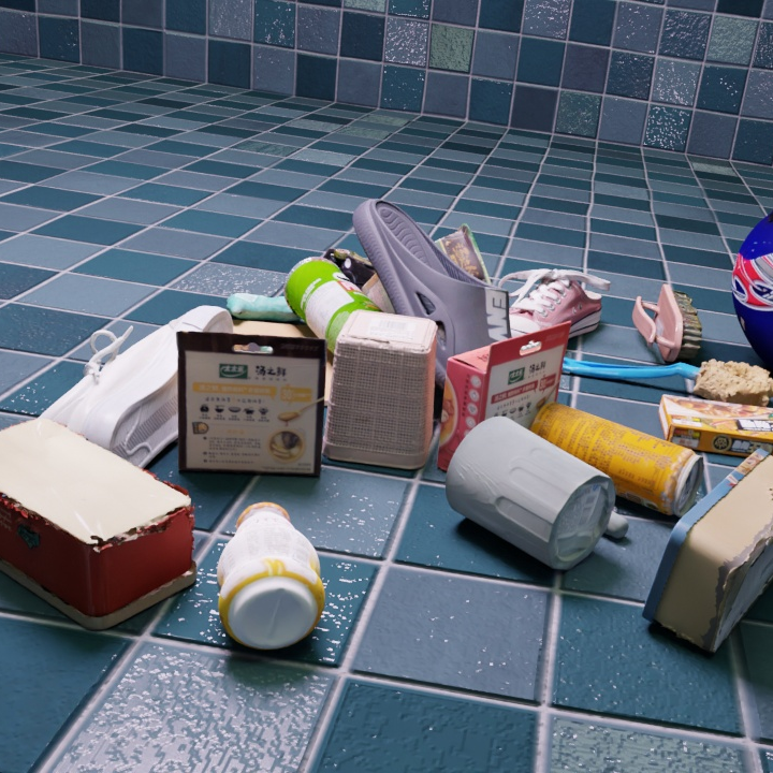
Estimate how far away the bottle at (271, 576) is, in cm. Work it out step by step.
Opposite edges: (271, 502), (271, 650)
Actual size: about 9.4 cm
Size in the image = 650 - 502 = 148 px
Focal length: about 990 px
Depth = focal length * actual size / size in the image = 990 * 9.4 / 148 = 62.9 cm
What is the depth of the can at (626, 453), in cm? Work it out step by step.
Opposite edges: (531, 424), (699, 489)
Actual size: about 15.5 cm
Size in the image = sqrt((699 - 531)^2 + (489 - 424)^2) = 180 px
Depth = focal length * actual size / size in the image = 990 * 15.5 / 180 = 85.2 cm
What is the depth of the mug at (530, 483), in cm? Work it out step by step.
Opposite edges: (455, 448), (602, 535)
Actual size: about 13.1 cm
Size in the image = sqrt((602 - 455)^2 + (535 - 448)^2) = 171 px
Depth = focal length * actual size / size in the image = 990 * 13.1 / 171 = 75.8 cm
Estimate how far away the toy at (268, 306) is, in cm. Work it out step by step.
Opposite edges: (225, 306), (292, 310)
Actual size: about 7.6 cm
Size in the image = sqrt((292 - 225)^2 + (310 - 306)^2) = 67 px
Depth = focal length * actual size / size in the image = 990 * 7.6 / 67 = 112.3 cm
